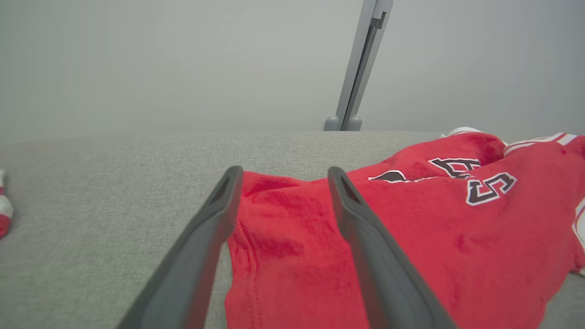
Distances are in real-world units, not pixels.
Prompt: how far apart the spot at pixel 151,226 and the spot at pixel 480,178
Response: Approximately 30.1 cm.

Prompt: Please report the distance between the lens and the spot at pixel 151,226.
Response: Approximately 17.9 cm.

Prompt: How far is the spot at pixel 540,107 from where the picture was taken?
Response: Approximately 69.2 cm.

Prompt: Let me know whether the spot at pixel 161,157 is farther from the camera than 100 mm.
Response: Yes.

